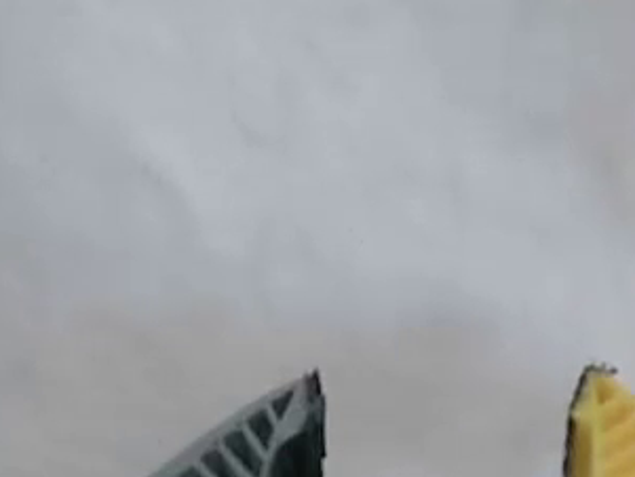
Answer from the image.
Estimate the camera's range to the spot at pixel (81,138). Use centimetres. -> 16.4
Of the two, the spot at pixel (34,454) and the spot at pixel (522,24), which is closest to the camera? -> spot at pixel (522,24)
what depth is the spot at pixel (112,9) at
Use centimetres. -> 16.2
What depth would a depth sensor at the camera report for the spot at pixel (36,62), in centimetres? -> 16.6
